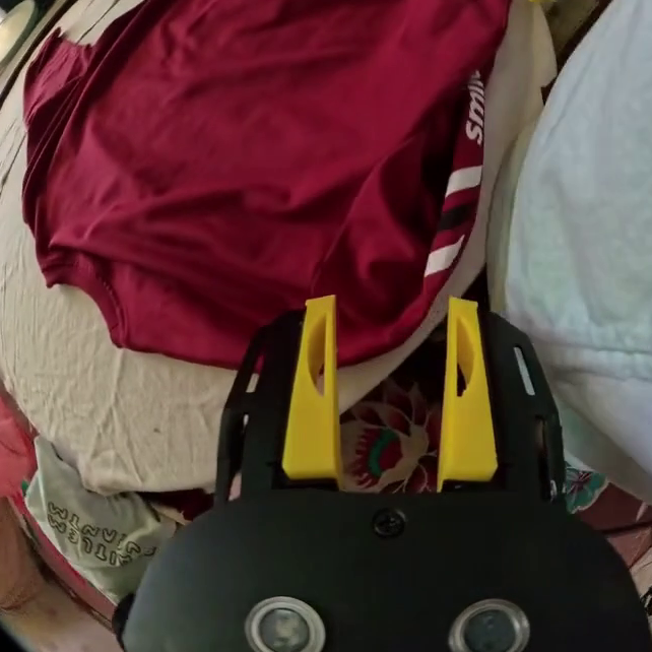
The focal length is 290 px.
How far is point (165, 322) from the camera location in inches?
8.83

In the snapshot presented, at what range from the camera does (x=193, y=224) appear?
21.4 centimetres

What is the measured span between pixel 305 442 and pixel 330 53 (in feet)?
0.96

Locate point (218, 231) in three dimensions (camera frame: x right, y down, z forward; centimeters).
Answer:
(-8.7, -7.2, 21.3)

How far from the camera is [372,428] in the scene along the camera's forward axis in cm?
29.8

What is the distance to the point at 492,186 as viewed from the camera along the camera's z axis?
17.8 cm

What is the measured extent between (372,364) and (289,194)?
0.14 m

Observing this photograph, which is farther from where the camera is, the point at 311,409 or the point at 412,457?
the point at 412,457

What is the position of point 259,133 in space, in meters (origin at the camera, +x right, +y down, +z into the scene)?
(-0.062, -0.154, 0.201)

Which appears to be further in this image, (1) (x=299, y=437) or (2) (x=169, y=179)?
(2) (x=169, y=179)

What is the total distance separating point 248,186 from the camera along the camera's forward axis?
205mm

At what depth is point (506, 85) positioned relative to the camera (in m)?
0.16

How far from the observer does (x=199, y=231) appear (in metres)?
0.21

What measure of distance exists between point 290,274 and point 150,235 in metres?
0.13

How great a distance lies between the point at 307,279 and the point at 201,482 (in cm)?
21.7

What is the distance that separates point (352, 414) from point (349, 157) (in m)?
0.24

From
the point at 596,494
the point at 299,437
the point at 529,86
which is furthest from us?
the point at 596,494

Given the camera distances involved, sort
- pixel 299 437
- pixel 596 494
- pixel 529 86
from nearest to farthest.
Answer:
pixel 299 437 → pixel 529 86 → pixel 596 494

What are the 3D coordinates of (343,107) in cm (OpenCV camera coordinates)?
(0.6, -17.5, 18.9)

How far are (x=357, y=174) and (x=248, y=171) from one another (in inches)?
3.47

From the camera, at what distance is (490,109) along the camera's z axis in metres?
0.17

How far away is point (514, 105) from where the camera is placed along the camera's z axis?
16.4cm

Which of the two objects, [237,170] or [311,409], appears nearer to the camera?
[311,409]
